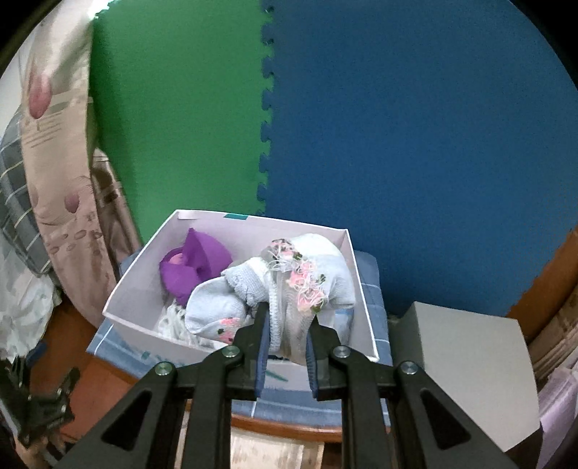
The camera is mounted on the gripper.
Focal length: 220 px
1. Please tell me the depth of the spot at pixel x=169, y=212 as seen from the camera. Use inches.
24.2 inches
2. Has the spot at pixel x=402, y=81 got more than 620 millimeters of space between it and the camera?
No
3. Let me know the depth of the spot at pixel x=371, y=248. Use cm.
51.7 centimeters
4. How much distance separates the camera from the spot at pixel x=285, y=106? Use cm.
37.4 centimeters
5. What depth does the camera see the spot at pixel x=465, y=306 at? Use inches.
21.2 inches
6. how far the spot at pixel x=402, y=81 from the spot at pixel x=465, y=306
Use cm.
68.2 centimeters
